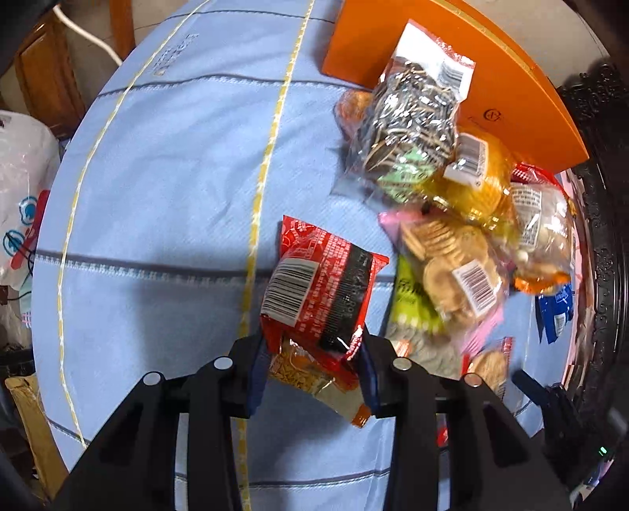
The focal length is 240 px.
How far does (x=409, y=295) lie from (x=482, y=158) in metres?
0.10

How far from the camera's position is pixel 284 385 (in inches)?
5.67

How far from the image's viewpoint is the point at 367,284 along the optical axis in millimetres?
100

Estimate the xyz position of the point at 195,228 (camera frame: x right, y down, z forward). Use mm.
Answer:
(-74, -20, 141)

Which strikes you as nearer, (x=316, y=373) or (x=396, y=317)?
(x=316, y=373)

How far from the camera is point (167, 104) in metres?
0.14

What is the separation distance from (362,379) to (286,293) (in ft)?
0.15

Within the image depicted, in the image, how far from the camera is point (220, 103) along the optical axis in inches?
6.06

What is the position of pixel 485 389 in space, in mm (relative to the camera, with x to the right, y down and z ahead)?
(57, 43, 56)

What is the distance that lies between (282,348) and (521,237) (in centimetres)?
15.9

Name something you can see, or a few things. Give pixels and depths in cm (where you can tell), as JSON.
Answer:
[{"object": "orange box", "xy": [514, 85]}, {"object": "yellow packet", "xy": [480, 177], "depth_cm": 11.3}, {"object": "blue tablecloth", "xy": [157, 177], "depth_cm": 13.8}, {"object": "gold-orange packet", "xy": [315, 375], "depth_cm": 10.1}, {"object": "white plastic bag", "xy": [20, 197]}]

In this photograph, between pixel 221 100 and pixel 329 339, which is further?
pixel 221 100

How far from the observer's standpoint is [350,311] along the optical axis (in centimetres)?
9.3

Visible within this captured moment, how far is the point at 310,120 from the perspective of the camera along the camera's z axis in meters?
0.17

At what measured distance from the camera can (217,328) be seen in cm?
13.6

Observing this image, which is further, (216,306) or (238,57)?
(238,57)

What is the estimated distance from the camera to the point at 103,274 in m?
0.12

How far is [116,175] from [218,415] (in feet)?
0.59
